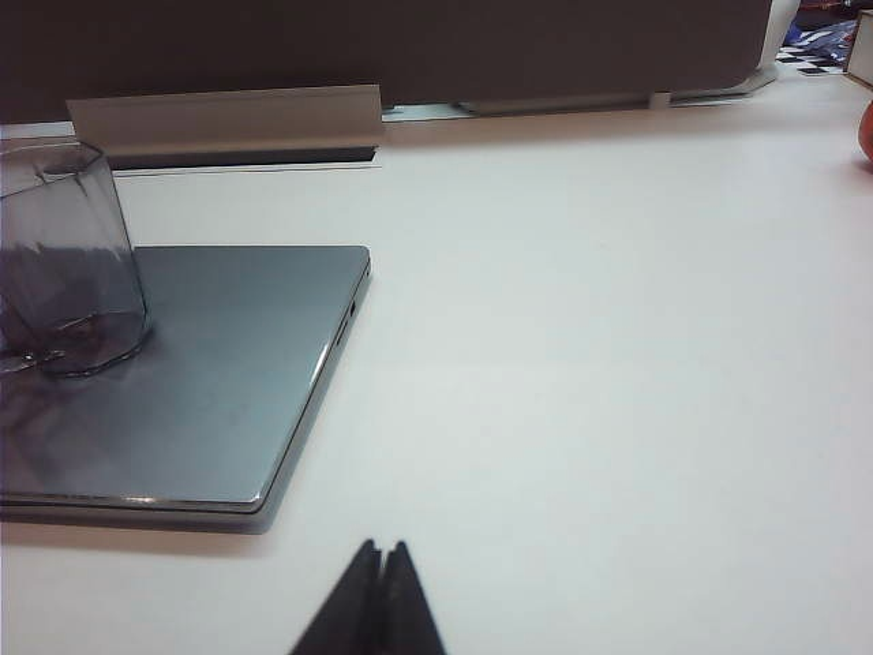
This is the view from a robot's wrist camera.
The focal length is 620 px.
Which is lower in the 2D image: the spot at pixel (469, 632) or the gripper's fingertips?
the spot at pixel (469, 632)

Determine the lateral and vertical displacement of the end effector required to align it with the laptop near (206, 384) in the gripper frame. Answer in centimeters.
11.7cm left, 11.1cm down

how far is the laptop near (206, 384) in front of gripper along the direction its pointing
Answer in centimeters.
19.2cm

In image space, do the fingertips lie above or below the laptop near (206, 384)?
below

